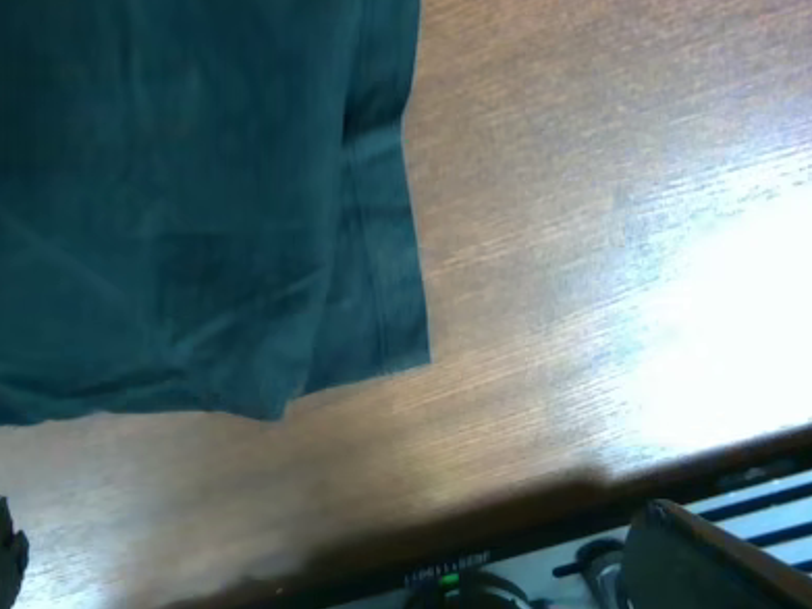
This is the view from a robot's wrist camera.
Question: Say how far the tool tip is from the black garment seen at (38, 194). Reply in plain English.
Answer: About 10.7 inches straight-line.

